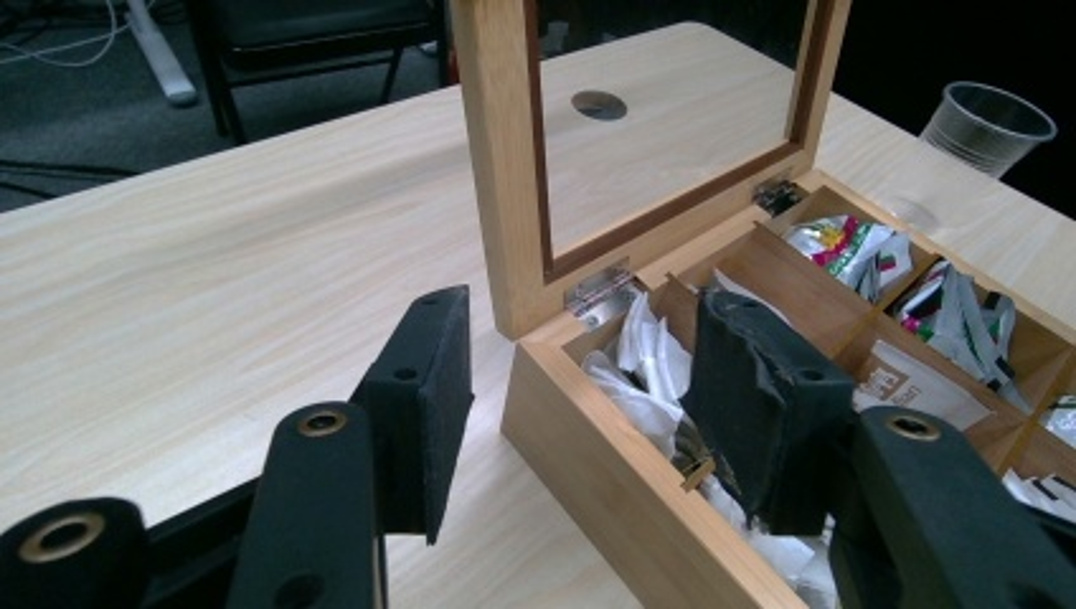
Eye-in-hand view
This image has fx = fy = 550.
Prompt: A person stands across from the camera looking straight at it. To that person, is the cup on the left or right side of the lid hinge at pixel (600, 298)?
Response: left

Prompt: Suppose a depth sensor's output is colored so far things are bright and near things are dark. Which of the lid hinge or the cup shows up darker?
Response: the lid hinge

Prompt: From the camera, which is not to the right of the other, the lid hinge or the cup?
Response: the lid hinge

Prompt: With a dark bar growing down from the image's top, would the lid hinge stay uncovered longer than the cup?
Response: yes

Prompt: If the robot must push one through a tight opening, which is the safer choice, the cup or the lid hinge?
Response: the lid hinge

